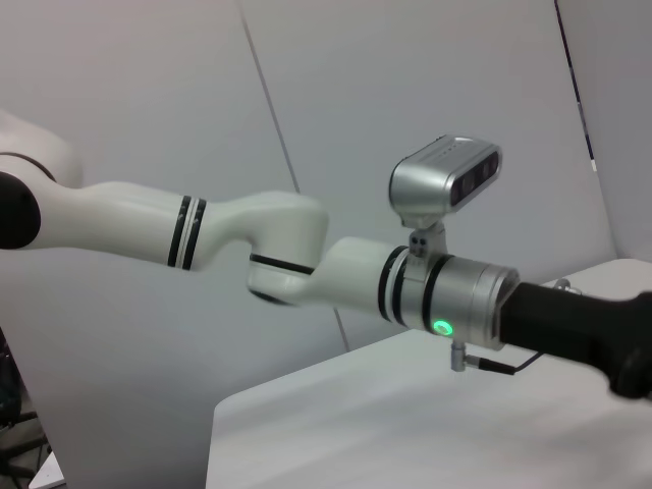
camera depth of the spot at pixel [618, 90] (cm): 79.6
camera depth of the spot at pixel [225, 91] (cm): 80.6
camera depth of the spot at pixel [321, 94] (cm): 82.5
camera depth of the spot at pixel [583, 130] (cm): 88.2
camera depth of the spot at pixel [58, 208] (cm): 50.2
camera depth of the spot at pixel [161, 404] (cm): 84.5
